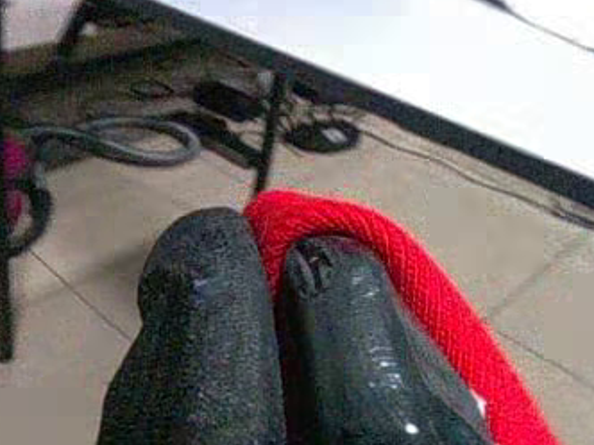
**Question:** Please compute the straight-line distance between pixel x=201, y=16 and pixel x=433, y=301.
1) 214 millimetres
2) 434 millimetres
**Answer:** 2

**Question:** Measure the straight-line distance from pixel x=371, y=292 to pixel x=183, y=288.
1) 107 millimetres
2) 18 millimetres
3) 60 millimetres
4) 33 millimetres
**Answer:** 2

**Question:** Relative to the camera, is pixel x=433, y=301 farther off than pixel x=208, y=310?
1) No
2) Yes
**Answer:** 2

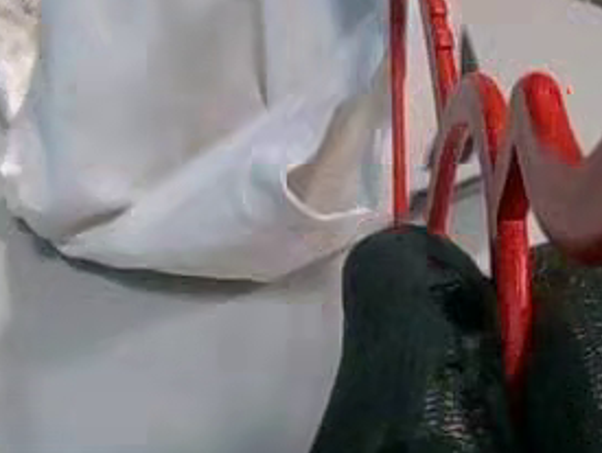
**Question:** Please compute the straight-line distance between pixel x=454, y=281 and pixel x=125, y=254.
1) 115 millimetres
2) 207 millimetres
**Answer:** 2

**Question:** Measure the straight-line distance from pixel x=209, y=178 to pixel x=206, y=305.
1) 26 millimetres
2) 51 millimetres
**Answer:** 2

